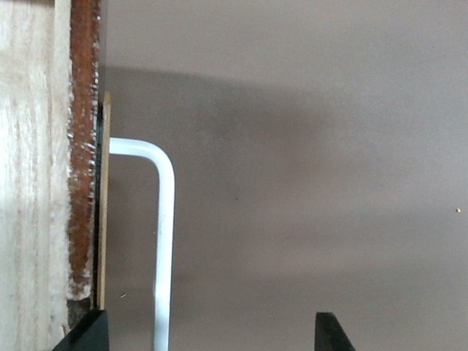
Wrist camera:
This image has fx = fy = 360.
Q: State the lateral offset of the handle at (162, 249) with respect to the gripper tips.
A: Left by 5.2 centimetres.
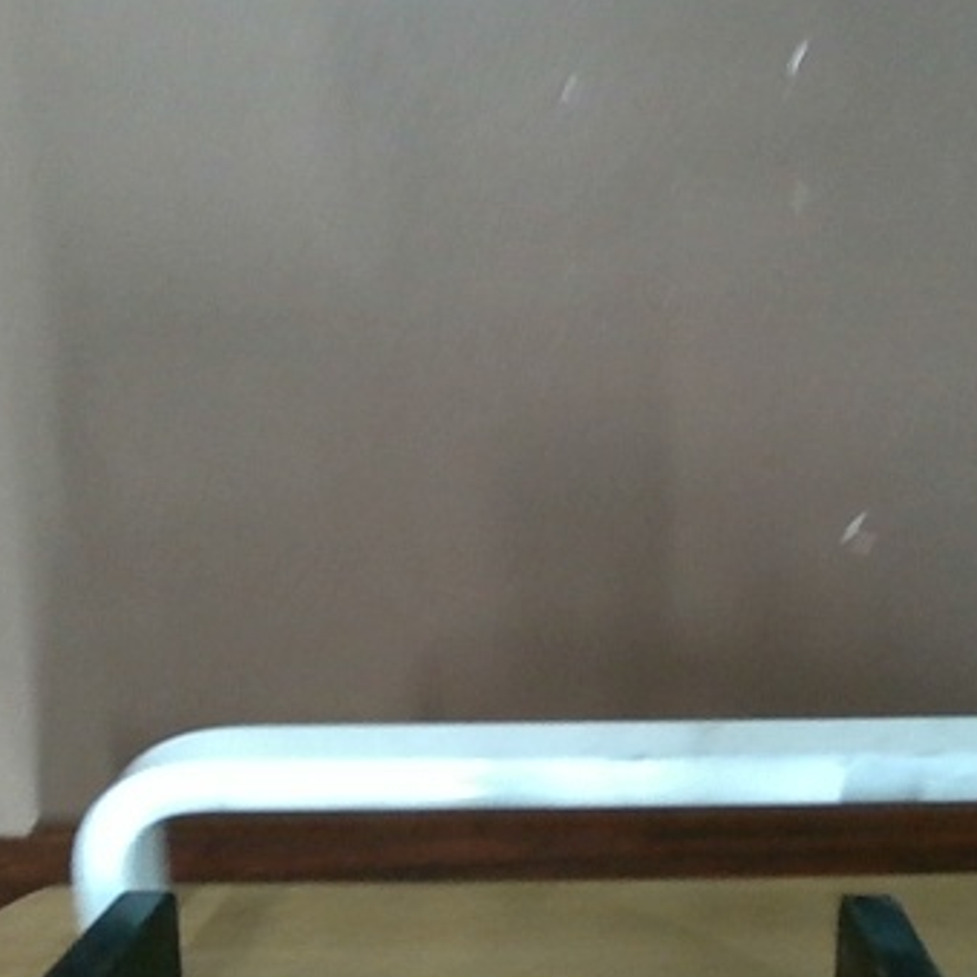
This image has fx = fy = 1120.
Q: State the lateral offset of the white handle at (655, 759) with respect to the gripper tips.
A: Right by 2.1 centimetres.
